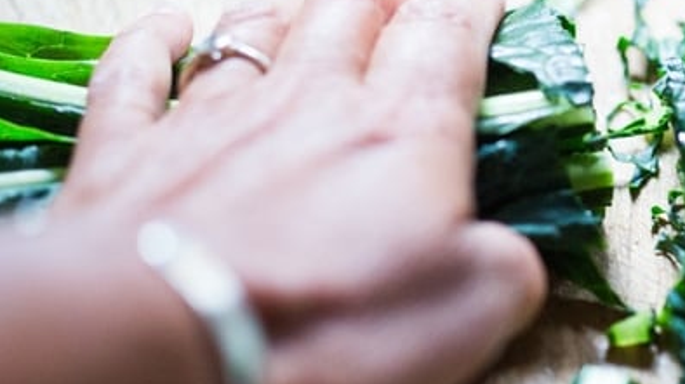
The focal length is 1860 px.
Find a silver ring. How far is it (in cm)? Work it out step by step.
Pixel: (219, 54)
Edge pixels: (179, 63), (265, 52)
Apparent size = √((265 - 179)² + (63 - 52)²) = 87 px
Real size ≈ 1.9 cm
Distance = focal length · real size / apparent size = 1860 · 1.9 / 87 = 40.6 cm
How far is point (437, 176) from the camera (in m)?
0.383
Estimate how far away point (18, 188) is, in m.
0.411
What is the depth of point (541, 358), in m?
0.416
